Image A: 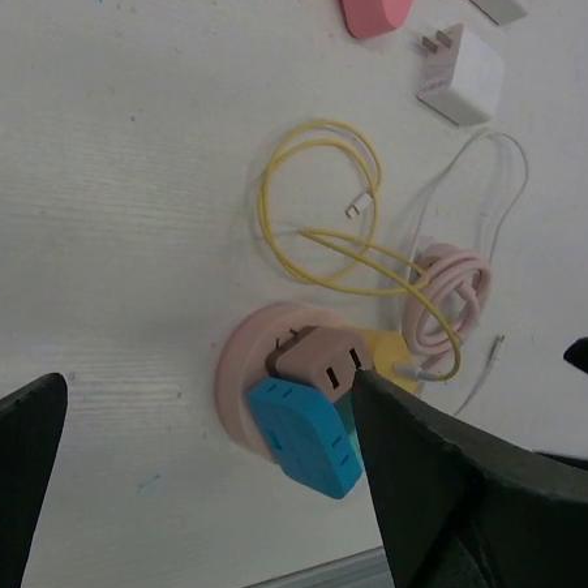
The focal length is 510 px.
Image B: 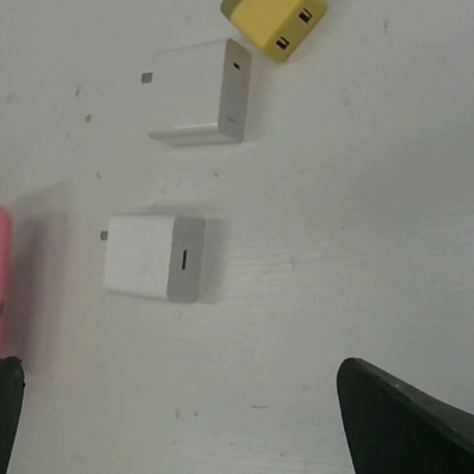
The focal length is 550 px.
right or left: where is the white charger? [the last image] Left.
